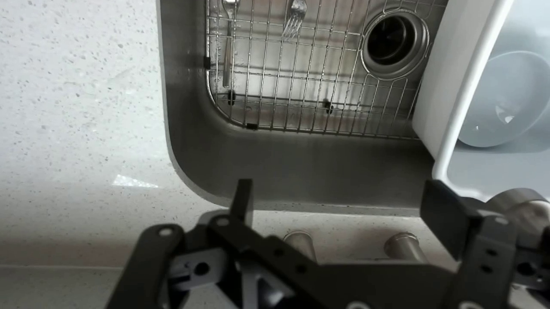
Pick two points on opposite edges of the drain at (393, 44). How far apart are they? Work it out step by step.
Real size ≈ 12.3 cm
Endpoints: (360, 44), (428, 44)
Size in the image = 428 − 360 = 68 px
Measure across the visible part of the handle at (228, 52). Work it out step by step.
Real size ≈ 11.2 cm
Endpoints: (226, 87), (231, 21)
Size in the image = √((231 − 226)² + (87 − 21)²) = 66 px
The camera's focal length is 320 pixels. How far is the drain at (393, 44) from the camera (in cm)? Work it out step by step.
Depth = focal length × real size ÷ size in the image = 320 × 12.3 ÷ 68 = 57.9 cm
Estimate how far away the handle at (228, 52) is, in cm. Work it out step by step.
Depth = focal length × real size ÷ size in the image = 320 × 11.2 ÷ 66 = 54.3 cm
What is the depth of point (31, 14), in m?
0.29
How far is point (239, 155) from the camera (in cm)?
54.7
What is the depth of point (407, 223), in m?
0.48
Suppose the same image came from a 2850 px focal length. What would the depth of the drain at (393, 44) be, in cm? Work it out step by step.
Depth = focal length × real size ÷ size in the image = 2850 × 12.3 ÷ 68 = 515.5 cm
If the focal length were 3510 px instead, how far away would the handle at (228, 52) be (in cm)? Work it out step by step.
Depth = focal length × real size ÷ size in the image = 3510 × 11.2 ÷ 66 = 595.6 cm
